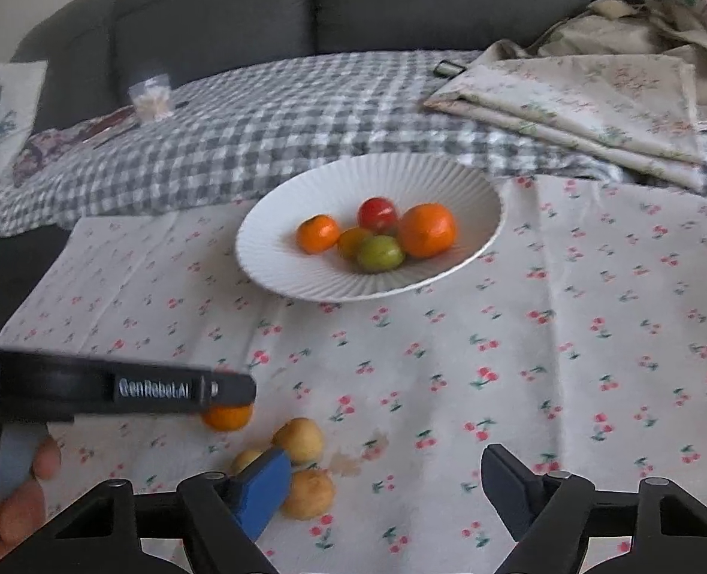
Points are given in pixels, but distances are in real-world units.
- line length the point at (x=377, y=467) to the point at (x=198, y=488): 15.8 cm
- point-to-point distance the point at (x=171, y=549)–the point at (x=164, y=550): 0.5 cm
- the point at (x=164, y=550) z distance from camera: 18.5 cm
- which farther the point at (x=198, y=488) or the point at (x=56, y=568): the point at (x=198, y=488)
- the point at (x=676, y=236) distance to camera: 30.4 cm
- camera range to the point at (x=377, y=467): 22.5 cm
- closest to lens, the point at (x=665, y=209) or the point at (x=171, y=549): the point at (x=171, y=549)
